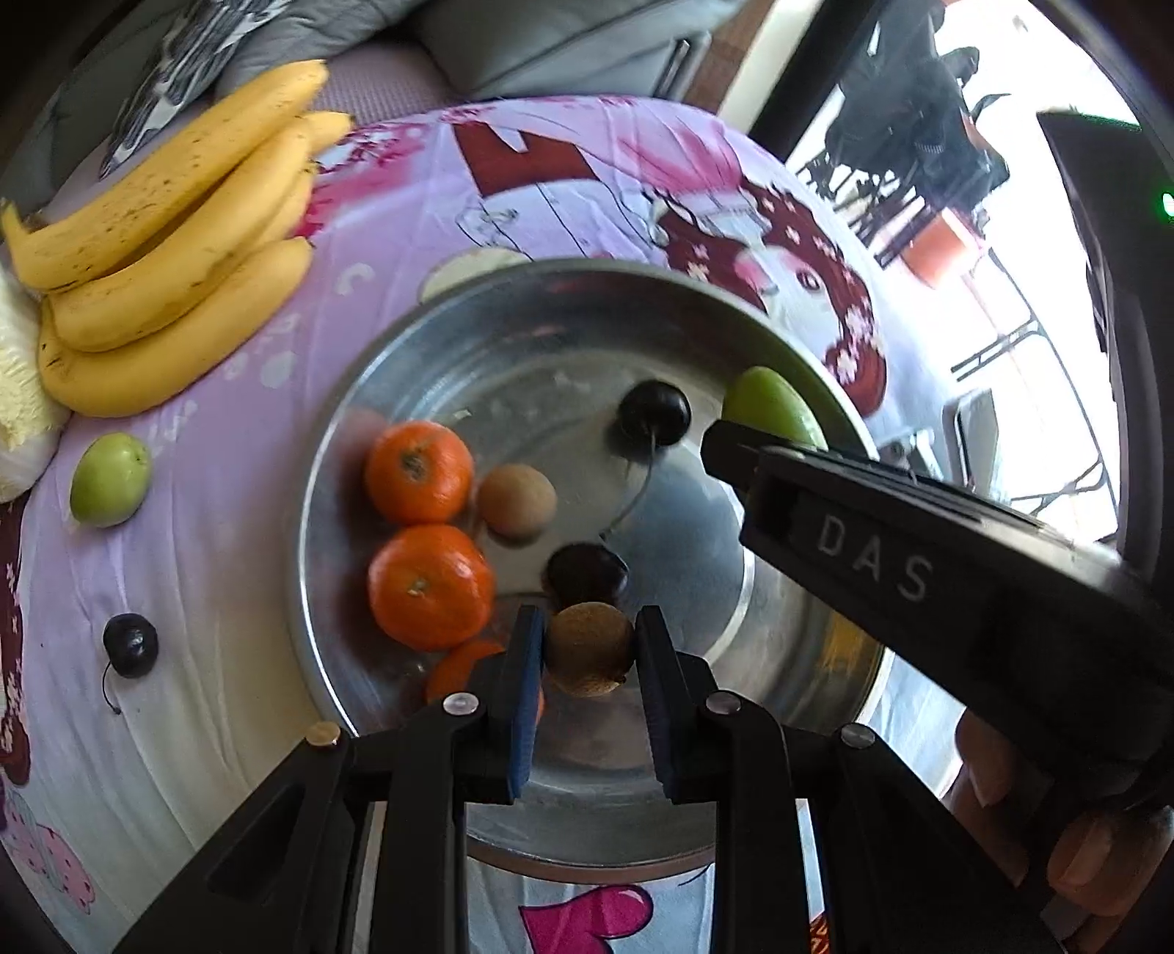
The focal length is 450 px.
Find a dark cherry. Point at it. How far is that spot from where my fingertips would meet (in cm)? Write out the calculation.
Where the fingertips would meet: pixel (584, 621), depth ≈ 13.1 cm
Dark cherry: pixel (585, 571), depth ≈ 14.7 cm
Forward = object depth - fingertip depth = 14.7 - 13.1 = 1.6 cm
Right of the fingertips ≈ 0.0 cm
Down from the fingertips ≈ -1.3 cm
Total distance = √(forward² + right² + down²) = √(1.6² + 0.0² + (-1.3)²) = 2.1 cm
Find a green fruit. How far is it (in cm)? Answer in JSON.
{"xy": [764, 402], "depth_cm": 13.2}
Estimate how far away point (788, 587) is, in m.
0.179
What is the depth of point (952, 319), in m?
1.106
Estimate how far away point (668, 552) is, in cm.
17.5
